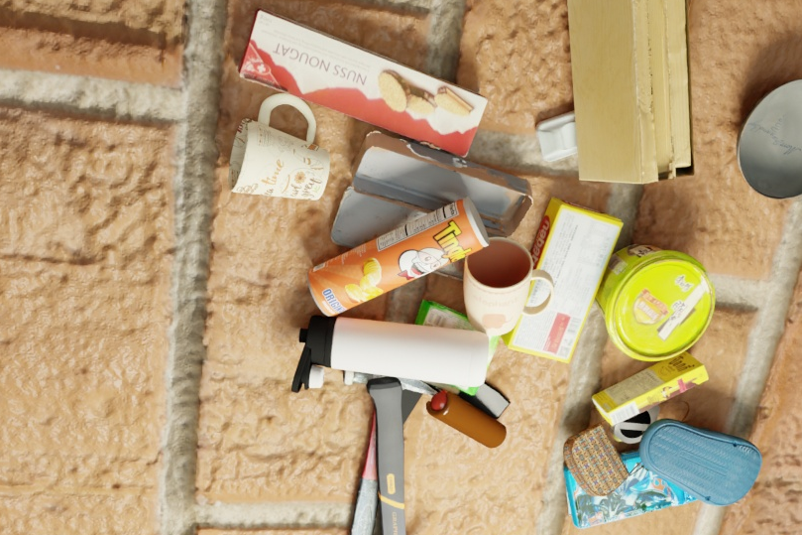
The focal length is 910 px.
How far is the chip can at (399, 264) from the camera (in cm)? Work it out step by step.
Edge pixels: (311, 297), (482, 221)
Real size across the line of sight ≈ 22.0 cm
Size in pixels = sqrt((482 - 311)^2 + (297 - 221)^2) = 187 px
Depth = focal length * real size / size in pixels = 910 * 22.0 / 187 = 107.1 cm
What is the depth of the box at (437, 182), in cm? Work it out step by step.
Edge pixels: (340, 201), (531, 201)
Real size across the line of sight ≈ 23.1 cm
Size in pixels = 531 - 340 = 191 px
Depth = focal length * real size / size in pixels = 910 * 23.1 / 191 = 110.1 cm
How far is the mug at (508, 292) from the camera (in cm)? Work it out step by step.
Edge pixels: (466, 313), (533, 262)
Real size across the line of sight ≈ 10.3 cm
Size in pixels = sqrt((533 - 466)^2 + (313 - 262)^2) = 84 px
Depth = focal length * real size / size in pixels = 910 * 10.3 / 84 = 111.6 cm
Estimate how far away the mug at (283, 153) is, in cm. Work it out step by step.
Edge pixels: (279, 93), (280, 198)
Real size across the line of sight ≈ 11.7 cm
Size in pixels = sqrt((280 - 279)^2 + (198 - 93)^2) = 105 px
Depth = focal length * real size / size in pixels = 910 * 11.7 / 105 = 101.4 cm
